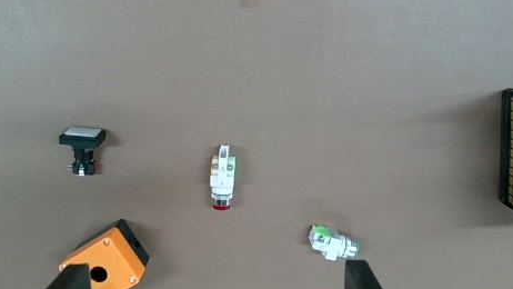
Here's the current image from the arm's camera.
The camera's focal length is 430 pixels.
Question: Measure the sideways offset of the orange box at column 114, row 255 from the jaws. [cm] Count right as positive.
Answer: -16

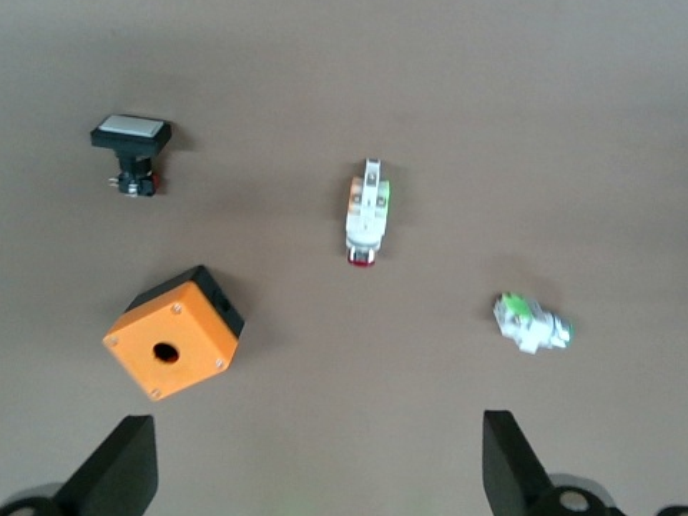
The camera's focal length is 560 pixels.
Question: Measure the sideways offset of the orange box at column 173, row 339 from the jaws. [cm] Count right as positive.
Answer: -14

